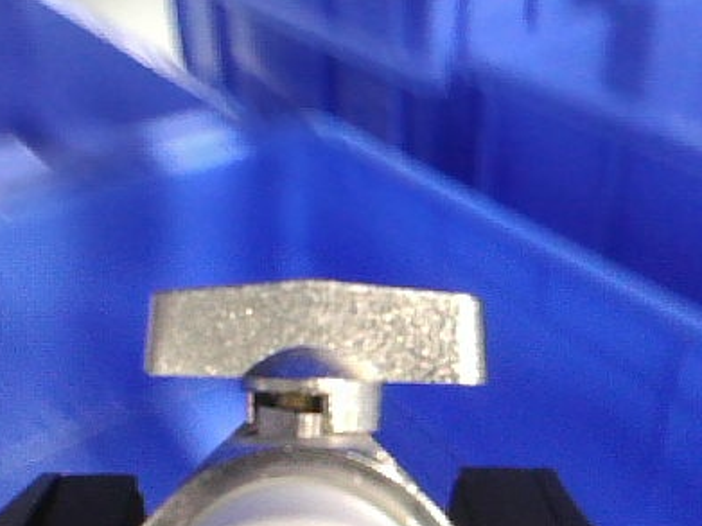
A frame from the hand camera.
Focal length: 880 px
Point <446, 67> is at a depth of 60 cm.
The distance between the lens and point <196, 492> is 10 cm.
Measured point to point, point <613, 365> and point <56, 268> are 29 cm apart.
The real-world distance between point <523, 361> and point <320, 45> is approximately 34 cm.
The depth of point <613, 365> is 39 cm.
